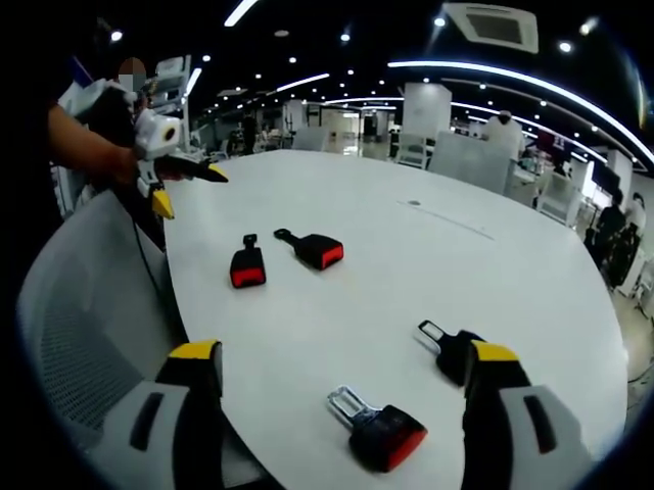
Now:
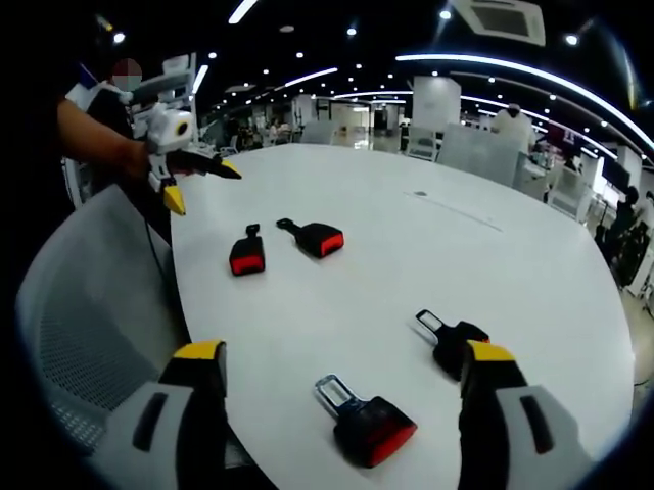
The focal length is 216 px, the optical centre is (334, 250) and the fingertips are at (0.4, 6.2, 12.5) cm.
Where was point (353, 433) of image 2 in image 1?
[368, 442]
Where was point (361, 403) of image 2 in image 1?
[373, 413]
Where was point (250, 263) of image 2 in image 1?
[251, 275]
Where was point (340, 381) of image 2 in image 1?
[352, 392]
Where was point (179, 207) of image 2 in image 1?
[168, 212]
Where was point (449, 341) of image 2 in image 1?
[451, 350]
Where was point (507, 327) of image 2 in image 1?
[504, 333]
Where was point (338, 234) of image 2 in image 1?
[338, 246]
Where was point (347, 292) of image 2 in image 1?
[350, 304]
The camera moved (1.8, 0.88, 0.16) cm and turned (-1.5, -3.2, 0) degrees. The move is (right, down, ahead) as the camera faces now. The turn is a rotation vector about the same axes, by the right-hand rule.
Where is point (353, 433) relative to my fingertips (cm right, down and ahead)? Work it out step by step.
Same point in image 1: (368, 442)
Lens distortion: too large to triangulate
Depth ≈ 11.0 cm
Right of the camera ≈ 1.4 cm
Down from the camera ≈ 12.9 cm
Offset = (right, down, depth) − fingertips = (1.4, 12.9, 11.0) − (0.4, 6.2, 12.5) = (1.0, 6.7, -1.5) cm
Would closing now pinch that exact spot? no
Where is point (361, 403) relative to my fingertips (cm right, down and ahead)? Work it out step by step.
Same point in image 1: (373, 413)
Lens distortion: too large to triangulate
Depth ≈ 13.4 cm
Right of the camera ≈ 2.0 cm
Down from the camera ≈ 11.7 cm
Offset = (right, down, depth) − fingertips = (2.0, 11.7, 13.4) − (0.4, 6.2, 12.5) = (1.6, 5.5, 0.9) cm
Would closing now pinch that exact spot? no
